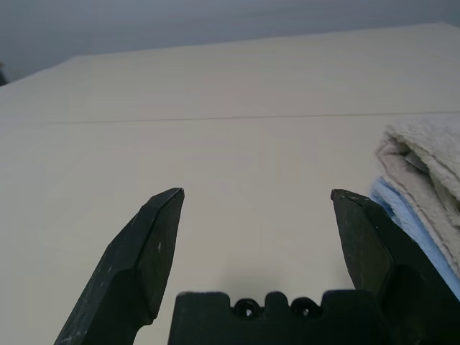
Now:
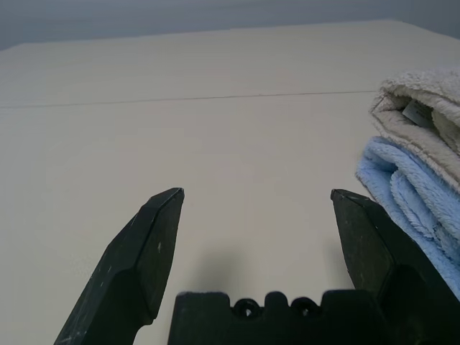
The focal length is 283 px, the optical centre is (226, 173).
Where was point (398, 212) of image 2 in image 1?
hidden
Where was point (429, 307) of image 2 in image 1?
on the gripper
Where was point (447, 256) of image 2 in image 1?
hidden
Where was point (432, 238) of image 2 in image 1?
hidden
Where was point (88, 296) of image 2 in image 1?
on the gripper
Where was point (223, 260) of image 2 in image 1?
hidden
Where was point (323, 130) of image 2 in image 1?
[337, 157]
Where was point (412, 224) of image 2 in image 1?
hidden
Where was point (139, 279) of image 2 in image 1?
on the gripper
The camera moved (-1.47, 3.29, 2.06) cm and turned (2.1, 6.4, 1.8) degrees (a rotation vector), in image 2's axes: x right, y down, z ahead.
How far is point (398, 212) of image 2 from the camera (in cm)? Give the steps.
In image 1: hidden, so can't triangulate
Depth by eye: about 16.8 cm
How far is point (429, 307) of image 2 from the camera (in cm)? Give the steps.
In image 1: it moves with the camera, so can't triangulate
Depth by eye: about 6.6 cm
